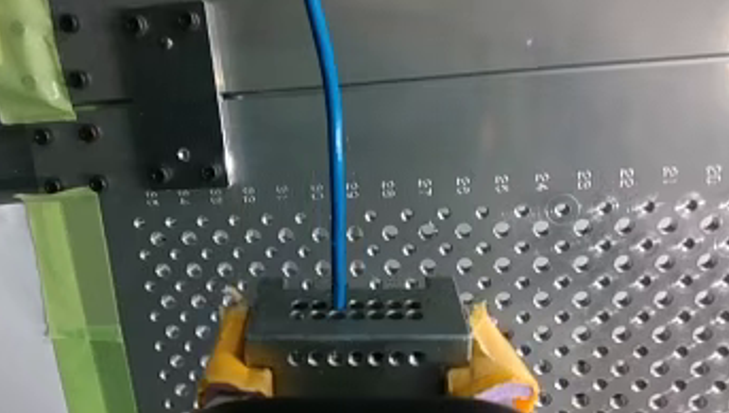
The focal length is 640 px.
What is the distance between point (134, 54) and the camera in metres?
0.351

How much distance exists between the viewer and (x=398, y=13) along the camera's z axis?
1.073 feet

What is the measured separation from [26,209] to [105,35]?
4.73 inches

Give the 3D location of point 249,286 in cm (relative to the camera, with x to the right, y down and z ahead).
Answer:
(-6.8, 4.7, 37.6)

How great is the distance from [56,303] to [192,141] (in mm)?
146

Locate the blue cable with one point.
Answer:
(330, 103)

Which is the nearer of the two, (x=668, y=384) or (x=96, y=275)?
(x=668, y=384)

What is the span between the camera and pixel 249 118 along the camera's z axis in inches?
13.86

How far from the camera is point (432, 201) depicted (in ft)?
1.133

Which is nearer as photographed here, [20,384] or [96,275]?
[96,275]

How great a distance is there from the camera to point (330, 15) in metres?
0.332

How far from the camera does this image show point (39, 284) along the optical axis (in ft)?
1.310

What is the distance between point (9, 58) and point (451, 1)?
0.247m

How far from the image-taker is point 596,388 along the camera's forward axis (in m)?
0.355

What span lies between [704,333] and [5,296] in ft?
1.365

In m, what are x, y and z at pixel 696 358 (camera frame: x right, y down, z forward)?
(0.175, 0.080, 0.341)

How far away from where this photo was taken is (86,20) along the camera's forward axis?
1.162 ft
